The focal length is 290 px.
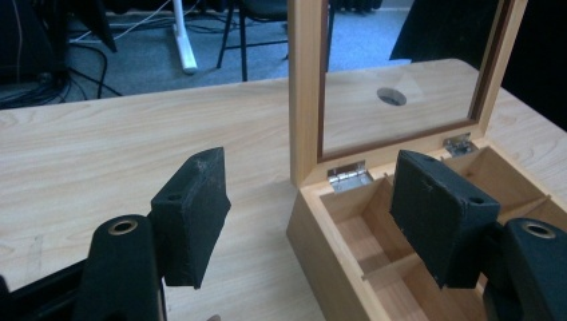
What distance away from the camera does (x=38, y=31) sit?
1.105 m

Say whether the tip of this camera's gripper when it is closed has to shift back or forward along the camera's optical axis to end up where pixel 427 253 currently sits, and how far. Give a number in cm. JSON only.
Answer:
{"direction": "back", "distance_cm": 3.0}

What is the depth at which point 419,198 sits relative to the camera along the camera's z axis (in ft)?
0.288

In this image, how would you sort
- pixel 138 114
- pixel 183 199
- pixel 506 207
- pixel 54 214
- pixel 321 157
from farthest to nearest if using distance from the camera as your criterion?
pixel 138 114 → pixel 506 207 → pixel 54 214 → pixel 321 157 → pixel 183 199

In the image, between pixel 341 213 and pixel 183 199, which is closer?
pixel 183 199

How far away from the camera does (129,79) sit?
1.375 m

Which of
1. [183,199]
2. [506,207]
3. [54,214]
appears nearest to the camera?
[183,199]

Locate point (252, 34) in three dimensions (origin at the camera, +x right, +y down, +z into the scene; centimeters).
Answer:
(-19.4, -78.0, 178.1)

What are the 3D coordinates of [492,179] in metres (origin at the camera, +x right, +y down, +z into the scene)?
(0.220, 0.020, 0.302)

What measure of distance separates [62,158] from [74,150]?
14mm

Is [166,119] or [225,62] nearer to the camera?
[166,119]

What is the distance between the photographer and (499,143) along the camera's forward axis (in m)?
0.429

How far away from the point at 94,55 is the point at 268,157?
61.57 inches

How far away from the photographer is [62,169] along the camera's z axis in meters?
0.300

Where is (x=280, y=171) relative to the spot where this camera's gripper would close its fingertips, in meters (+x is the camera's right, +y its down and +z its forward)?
(-0.014, 0.005, 0.222)

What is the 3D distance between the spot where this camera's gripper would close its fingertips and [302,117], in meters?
0.102

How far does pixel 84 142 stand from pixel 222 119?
159mm

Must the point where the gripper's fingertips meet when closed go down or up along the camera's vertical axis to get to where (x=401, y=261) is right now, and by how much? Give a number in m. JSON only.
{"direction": "down", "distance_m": 0.063}

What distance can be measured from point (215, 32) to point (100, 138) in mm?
1646

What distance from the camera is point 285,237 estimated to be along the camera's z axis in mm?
281

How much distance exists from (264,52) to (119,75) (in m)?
0.760

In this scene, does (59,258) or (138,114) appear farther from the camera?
(138,114)

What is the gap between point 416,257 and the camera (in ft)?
0.681

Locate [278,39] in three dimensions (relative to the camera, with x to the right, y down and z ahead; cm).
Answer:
(-2.9, -74.2, 177.0)

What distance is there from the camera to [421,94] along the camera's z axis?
0.268m

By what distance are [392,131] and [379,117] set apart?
0.024 m

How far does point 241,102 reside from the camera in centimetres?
41.2
